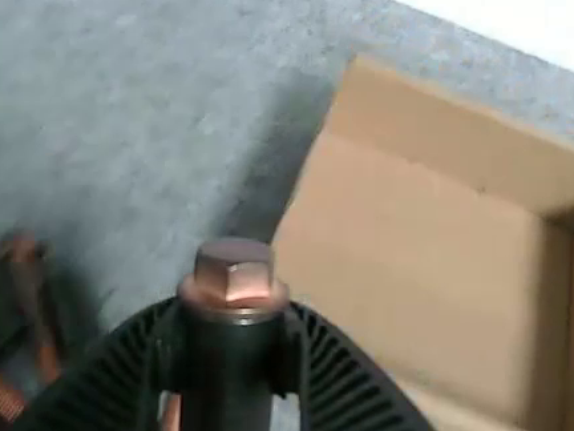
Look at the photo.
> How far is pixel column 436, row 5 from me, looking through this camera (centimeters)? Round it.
Roughly 40 centimeters.
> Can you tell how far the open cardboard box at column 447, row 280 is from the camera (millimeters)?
That's 295 millimeters.
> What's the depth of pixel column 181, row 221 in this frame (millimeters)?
Its depth is about 279 millimeters.
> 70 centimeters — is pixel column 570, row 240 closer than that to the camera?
yep
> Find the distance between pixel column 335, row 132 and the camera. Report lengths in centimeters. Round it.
32 centimeters, roughly.
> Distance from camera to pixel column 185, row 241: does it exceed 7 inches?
yep
